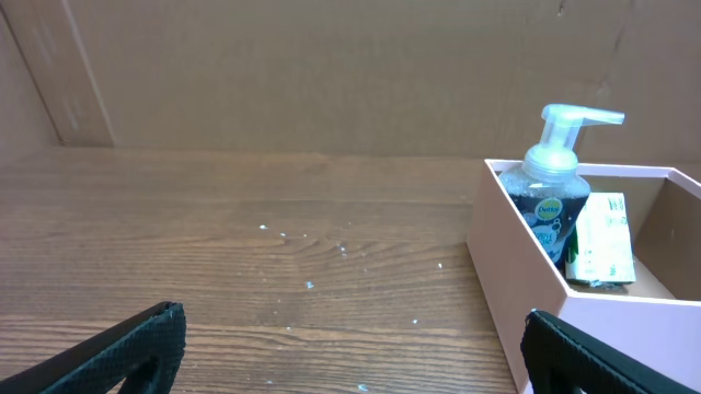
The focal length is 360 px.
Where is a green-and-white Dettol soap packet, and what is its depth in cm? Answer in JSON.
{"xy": [599, 256], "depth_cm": 33.3}
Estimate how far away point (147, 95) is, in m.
0.57
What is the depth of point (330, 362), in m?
0.27
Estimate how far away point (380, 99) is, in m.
0.57
